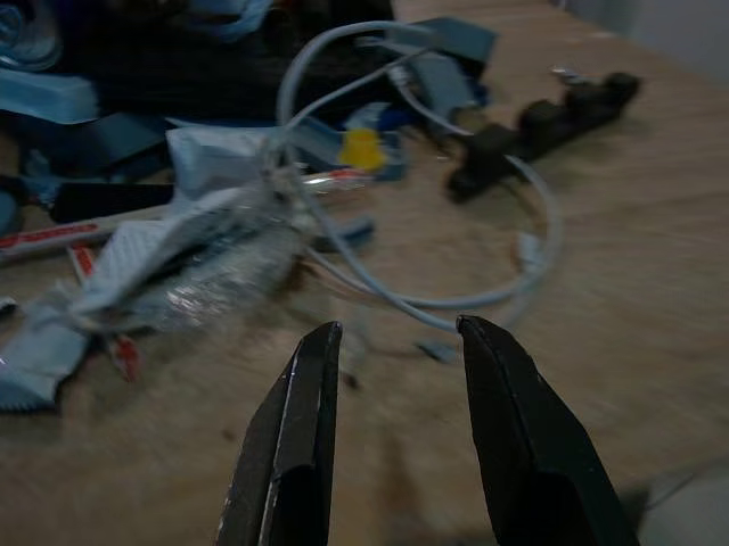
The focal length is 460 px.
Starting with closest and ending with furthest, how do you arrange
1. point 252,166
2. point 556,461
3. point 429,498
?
point 556,461 → point 429,498 → point 252,166

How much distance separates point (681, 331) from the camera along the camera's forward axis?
21.1cm

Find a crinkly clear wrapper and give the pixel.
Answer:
(195,267)

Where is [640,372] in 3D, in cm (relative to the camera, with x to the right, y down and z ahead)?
(11.8, 4.4, 19.5)

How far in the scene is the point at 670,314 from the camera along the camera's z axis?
21.8 centimetres

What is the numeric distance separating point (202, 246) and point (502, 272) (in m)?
0.151

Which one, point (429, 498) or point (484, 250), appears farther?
point (484, 250)

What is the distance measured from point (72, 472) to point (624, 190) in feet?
1.055

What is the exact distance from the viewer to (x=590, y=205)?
0.280 metres

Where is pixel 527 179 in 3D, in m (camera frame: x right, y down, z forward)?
(0.108, -0.059, 0.301)

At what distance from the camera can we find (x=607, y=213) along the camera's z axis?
274 millimetres

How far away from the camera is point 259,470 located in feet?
0.218

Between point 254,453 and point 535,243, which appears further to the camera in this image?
point 535,243

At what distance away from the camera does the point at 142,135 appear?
0.979 ft

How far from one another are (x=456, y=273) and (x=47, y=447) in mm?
189

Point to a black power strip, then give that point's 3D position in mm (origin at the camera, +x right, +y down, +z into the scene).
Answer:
(546, 120), at (120, -98, 300)

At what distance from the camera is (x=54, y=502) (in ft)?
0.521

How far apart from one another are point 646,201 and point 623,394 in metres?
0.149

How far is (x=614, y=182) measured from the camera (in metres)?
0.296
